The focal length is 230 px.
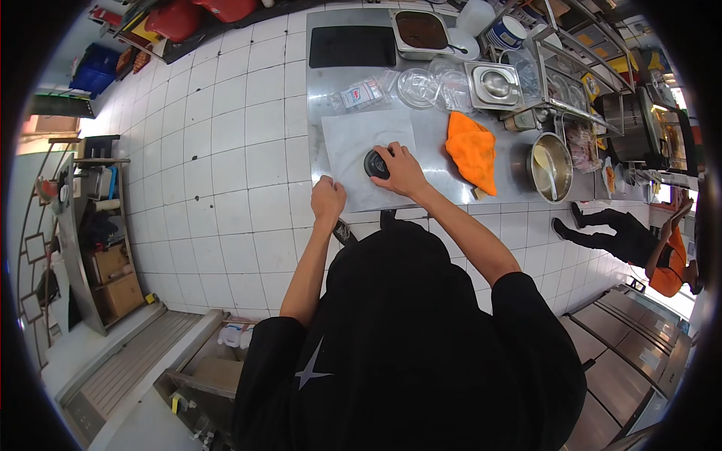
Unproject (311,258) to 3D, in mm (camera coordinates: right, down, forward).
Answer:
(-102, 57, 474)

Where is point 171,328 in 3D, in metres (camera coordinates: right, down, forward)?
(-1.618, 0.836, 1.346)

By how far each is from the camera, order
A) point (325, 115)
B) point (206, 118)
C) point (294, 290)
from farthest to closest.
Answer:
point (206, 118)
point (325, 115)
point (294, 290)

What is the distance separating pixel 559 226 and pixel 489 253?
1.920 m

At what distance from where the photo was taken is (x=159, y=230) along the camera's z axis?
1.502 meters

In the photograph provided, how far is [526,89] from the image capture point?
47.5 cm

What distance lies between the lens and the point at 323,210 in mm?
518

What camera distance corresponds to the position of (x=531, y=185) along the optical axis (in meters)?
0.642

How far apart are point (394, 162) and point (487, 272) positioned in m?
0.325

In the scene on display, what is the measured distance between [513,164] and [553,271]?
5.821 feet

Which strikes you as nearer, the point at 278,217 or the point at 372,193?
the point at 372,193

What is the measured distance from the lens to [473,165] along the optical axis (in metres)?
0.562

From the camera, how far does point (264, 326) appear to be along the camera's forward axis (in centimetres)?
36.8

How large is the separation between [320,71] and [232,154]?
117.7 cm

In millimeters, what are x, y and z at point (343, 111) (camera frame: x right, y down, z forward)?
(-46, -322, 558)

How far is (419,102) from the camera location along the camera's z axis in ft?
1.833

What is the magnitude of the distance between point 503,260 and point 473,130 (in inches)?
15.71

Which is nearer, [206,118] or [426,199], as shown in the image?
[426,199]

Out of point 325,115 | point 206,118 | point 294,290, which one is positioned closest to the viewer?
point 294,290

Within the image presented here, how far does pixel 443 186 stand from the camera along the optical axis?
624 mm

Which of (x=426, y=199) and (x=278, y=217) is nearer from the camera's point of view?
(x=426, y=199)

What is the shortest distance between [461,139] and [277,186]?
1.231 metres

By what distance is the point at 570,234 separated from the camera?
148.5 centimetres
